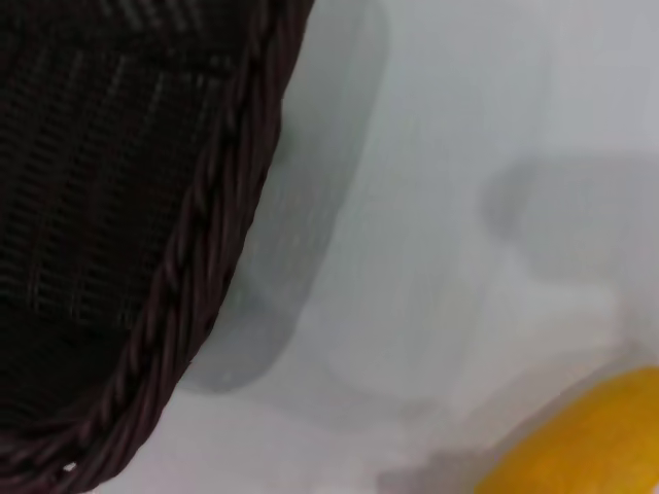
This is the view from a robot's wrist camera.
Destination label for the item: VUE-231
### Along the viewing direction, how far away is the point at (525,225)?
27.5 cm

### For the log: distance between the point at (210,169) and the point at (525,225)?
15.5 cm

### I need the actual distance from the black basket near (125,206) to the point at (157,34), not the on-screen one.
7.9 cm

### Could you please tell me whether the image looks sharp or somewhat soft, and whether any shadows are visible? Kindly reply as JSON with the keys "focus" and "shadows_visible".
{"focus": "somewhat soft", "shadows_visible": true}

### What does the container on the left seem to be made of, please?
It seems to be made of woven wicker or a wicker-like plastic.

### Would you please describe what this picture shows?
A dark brown woven basket sits at the left on a pale surface, with part of a smooth yellow-orange object in the bottom right corner and soft grey shadows between them.

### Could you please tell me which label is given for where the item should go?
The item should go to the place labelled VUE-231.

### Is the separation between the point at (210,169) and the camera under 9 cm? Write 1 for yes and 0 for no.
0

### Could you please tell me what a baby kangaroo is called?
A joey

